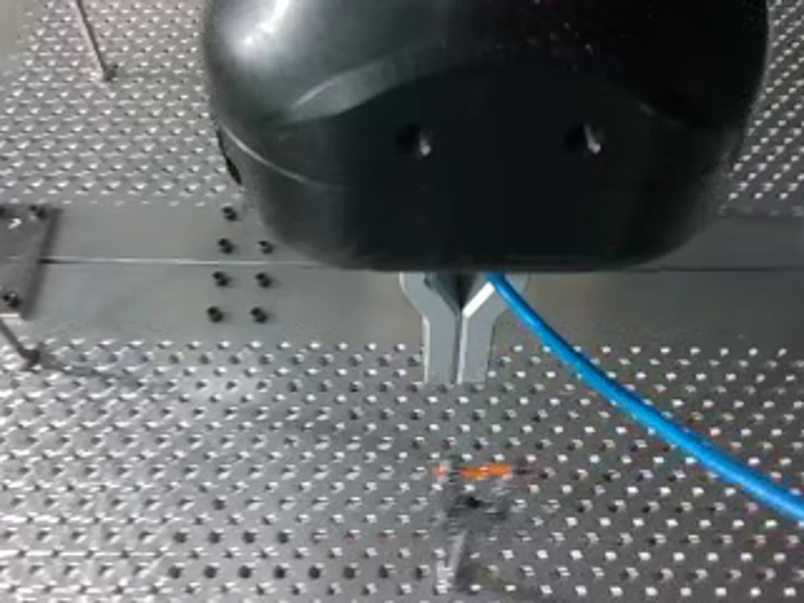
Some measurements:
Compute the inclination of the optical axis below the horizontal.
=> 57°
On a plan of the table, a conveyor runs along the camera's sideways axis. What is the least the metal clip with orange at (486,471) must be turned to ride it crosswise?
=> 88°
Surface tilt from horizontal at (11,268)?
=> 3°
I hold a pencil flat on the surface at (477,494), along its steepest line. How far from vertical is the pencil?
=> 87°
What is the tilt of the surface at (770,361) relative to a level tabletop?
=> 0°
